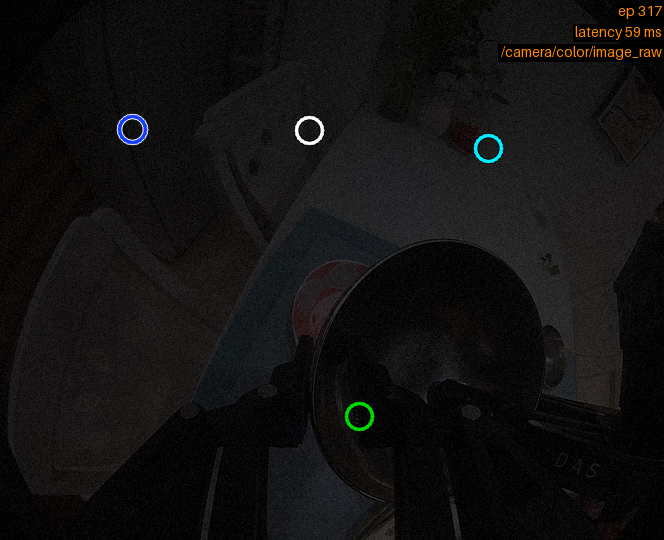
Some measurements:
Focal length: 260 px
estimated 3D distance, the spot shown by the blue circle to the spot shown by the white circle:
17.5 in.
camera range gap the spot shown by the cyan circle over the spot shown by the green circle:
19.6 in.
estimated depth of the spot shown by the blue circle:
15.7 in.
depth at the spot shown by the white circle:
18.7 in.
